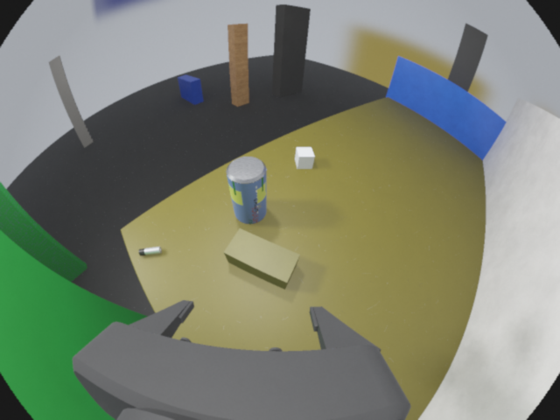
### Where along the depth axis is the can at (248, 189), counting from the camera?
Options: 20 cm | 31 cm | 12 cm
31 cm

### Note to self: check how much farther the cube at (304, 157) is from the camera than the block at (262, 258).
Options: 78 cm | 36 cm | 8 cm | 17 cm
17 cm

### the depth at the spot at pixel (444, 84)?
Options: 68 cm | 137 cm
68 cm

